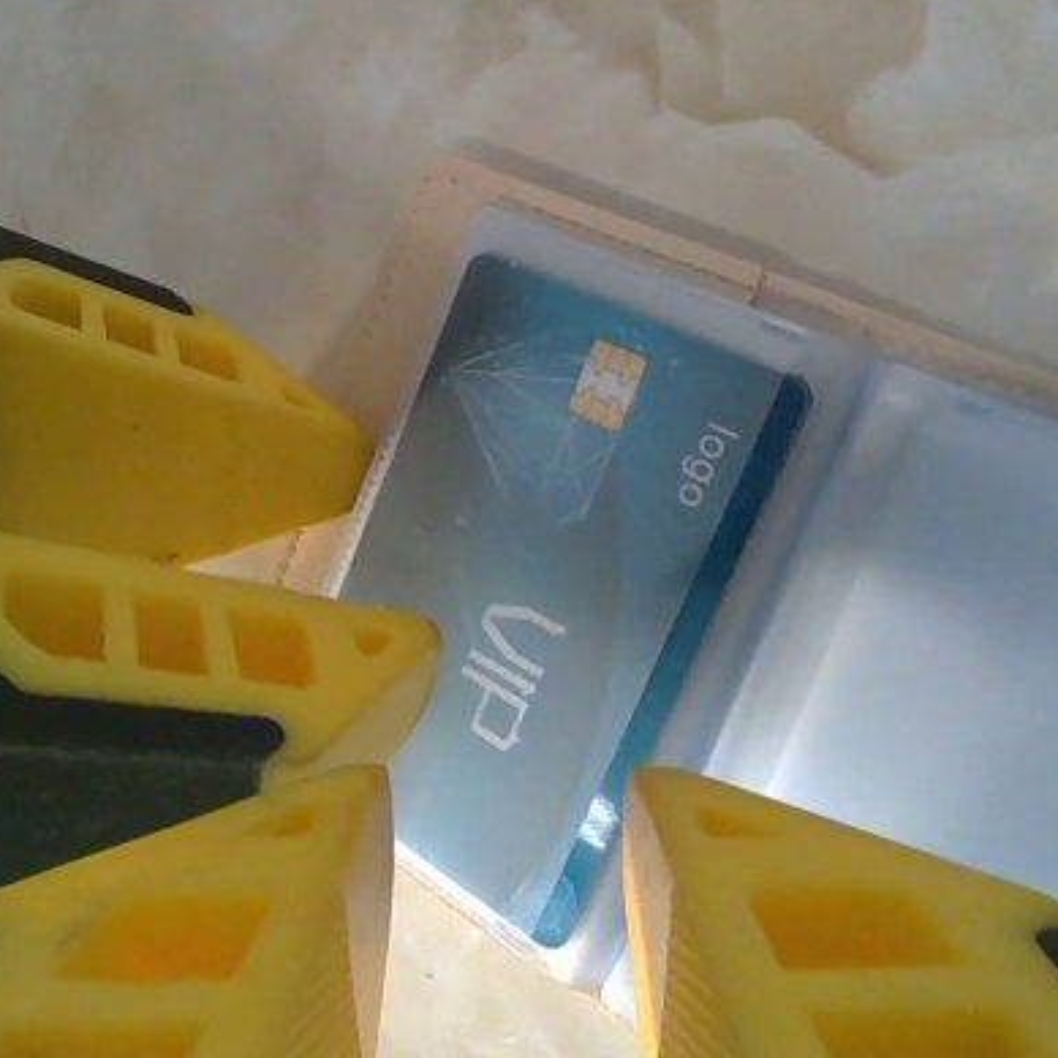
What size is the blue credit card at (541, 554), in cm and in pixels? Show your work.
True size ≈ 8.6 cm
Edges: (411, 849), (646, 317)
Size in the image = √((646 - 411)² + (849 - 317)²) = 582 px
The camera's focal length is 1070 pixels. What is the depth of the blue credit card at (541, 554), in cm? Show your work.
Distance = focal length × true size / size in the image = 1070 × 8.6 / 582 = 15.8 cm
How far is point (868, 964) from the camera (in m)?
0.071
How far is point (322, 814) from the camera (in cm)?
8.0
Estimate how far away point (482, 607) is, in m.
0.156
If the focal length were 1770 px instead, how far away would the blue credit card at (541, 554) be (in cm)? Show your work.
Distance = focal length × true size / size in the image = 1770 × 8.6 / 582 = 26.2 cm
